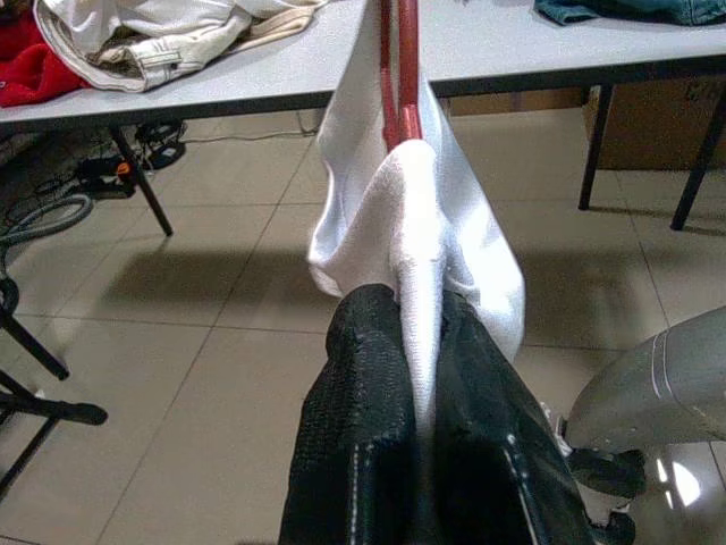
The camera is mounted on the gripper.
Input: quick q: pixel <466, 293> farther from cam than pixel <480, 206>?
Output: Nope.
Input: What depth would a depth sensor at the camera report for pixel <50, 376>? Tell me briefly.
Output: Pixel <50, 376> is at a depth of 118.7 cm.
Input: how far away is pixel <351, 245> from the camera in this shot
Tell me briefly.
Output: Pixel <351, 245> has a depth from the camera of 12.5 cm.
